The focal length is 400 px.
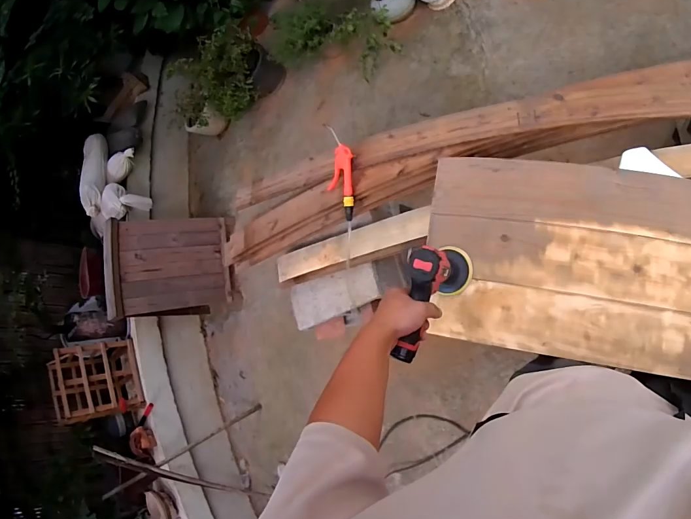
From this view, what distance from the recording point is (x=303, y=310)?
4.320 feet

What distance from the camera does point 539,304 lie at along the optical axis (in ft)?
2.186

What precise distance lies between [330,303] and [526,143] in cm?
73.6

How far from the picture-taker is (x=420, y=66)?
64.24 inches

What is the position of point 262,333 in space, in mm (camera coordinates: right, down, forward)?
(-485, 395, 2239)

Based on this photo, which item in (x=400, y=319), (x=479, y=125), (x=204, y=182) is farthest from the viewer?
(x=204, y=182)

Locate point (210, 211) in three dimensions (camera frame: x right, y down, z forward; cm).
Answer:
(-92.8, -33.8, 261.5)

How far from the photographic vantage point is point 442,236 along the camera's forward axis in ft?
2.591

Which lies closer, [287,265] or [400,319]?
[400,319]

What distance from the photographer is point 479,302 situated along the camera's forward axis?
73.3 centimetres

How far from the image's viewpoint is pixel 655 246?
539mm

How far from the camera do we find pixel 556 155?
1293 millimetres

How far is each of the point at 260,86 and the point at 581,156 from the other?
1.716 meters

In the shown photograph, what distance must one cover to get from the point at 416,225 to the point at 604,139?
84.5 cm

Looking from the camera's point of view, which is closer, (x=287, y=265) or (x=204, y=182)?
(x=287, y=265)

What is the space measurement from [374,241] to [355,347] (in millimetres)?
578

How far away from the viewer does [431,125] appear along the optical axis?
0.875m

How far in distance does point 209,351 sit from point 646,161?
104.64 inches

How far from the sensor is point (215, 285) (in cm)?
244.3

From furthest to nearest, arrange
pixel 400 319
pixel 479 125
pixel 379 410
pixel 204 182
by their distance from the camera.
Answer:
pixel 204 182 > pixel 479 125 > pixel 400 319 > pixel 379 410

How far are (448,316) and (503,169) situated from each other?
0.312m

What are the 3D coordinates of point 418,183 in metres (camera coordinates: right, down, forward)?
(0.165, -0.178, 0.927)

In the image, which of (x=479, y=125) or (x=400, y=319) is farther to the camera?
(x=479, y=125)
